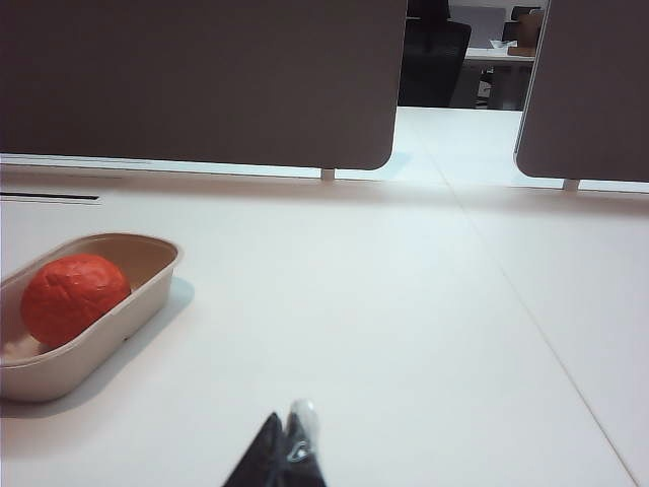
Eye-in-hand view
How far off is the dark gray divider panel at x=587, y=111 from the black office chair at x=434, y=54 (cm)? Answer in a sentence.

distance from the black office chair at x=434, y=54 to the dark gray divider panel at x=587, y=111 is roughly 107.8cm

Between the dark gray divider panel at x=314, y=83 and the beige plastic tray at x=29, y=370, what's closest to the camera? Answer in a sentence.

Comparing the dark gray divider panel at x=314, y=83 with the beige plastic tray at x=29, y=370, the nearer to the camera is the beige plastic tray.

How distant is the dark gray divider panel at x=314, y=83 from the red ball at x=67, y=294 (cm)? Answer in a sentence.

As the crow flies, the red ball at x=67, y=294 to the dark gray divider panel at x=314, y=83 is 47.6cm.

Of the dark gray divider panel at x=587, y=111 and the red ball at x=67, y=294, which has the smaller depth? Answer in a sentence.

Of the dark gray divider panel at x=587, y=111 and the red ball at x=67, y=294, nearest the camera position is the red ball.

